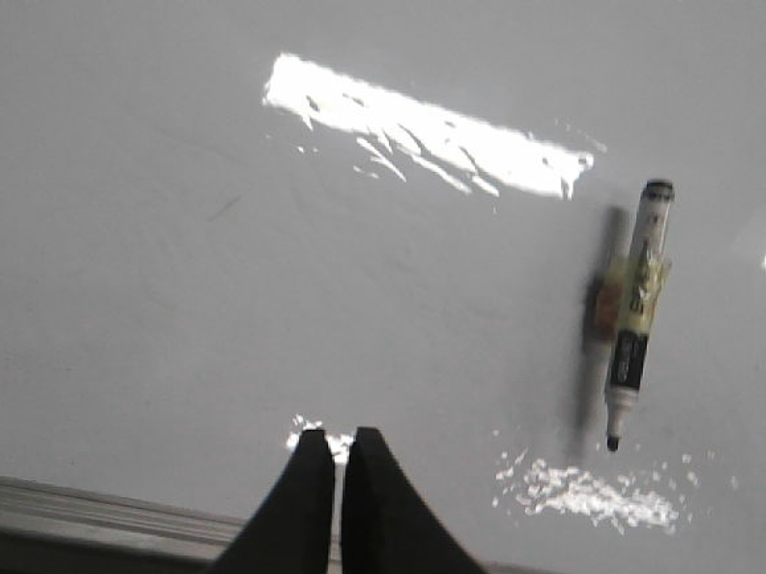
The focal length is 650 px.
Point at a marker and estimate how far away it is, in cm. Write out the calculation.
Pixel: (647, 265)
Edges: (610, 450), (664, 181)
Apparent size = √((664 − 610)² + (450 − 181)²) = 274 px
Real size ≈ 12.8 cm
Distance = focal length × real size / apparent size = 650 × 12.8 / 274 = 30.4 cm
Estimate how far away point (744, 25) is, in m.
0.36
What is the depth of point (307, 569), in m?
0.07
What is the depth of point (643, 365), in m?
0.30
